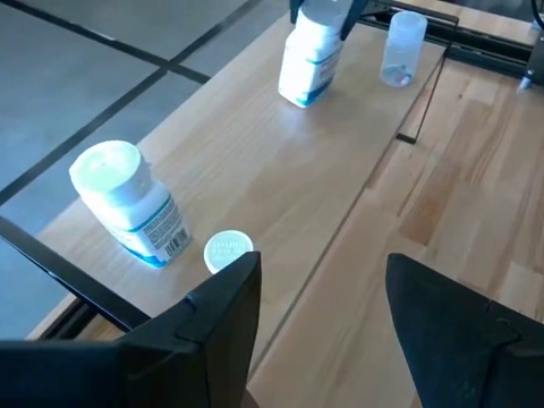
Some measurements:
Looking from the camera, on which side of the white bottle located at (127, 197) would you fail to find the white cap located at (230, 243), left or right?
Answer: left
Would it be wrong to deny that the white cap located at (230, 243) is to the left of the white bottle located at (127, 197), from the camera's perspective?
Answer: no
